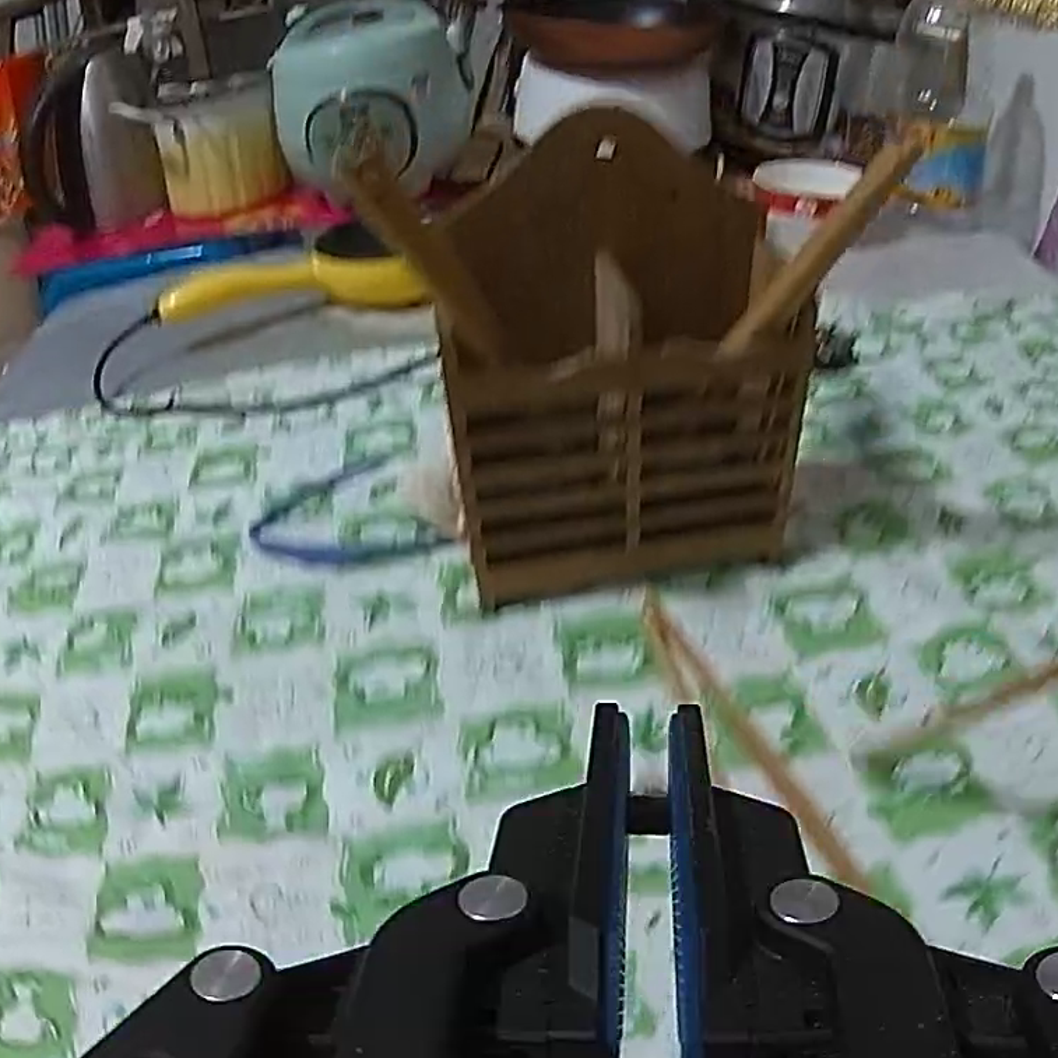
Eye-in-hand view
Let me know whether the slatted wooden utensil holder located at column 617, row 456 exceeds 30 cm in width. Yes or no? No
So how far away from us is the green-and-white leaf-patterned cloth located at column 151, row 740 in this picture? Round it. Reply in plain English. From the lens, the green-and-white leaf-patterned cloth located at column 151, row 740 is about 30 cm away.
distance from camera to the yellow pan located at column 345, row 260? Round it. Reply in plain English. From the viewpoint of this photo, the yellow pan located at column 345, row 260 is 64 cm away.
